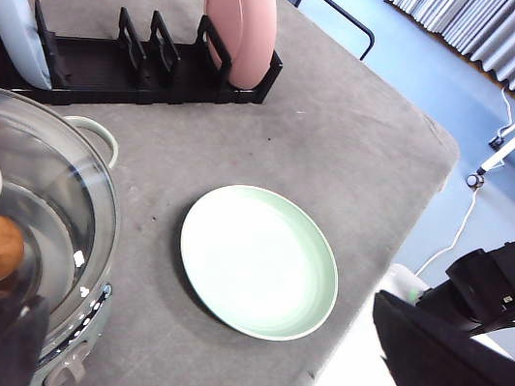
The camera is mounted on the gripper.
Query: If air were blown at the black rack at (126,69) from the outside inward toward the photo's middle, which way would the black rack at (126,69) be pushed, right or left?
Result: right
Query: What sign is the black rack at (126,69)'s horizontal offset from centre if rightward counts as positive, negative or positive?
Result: negative
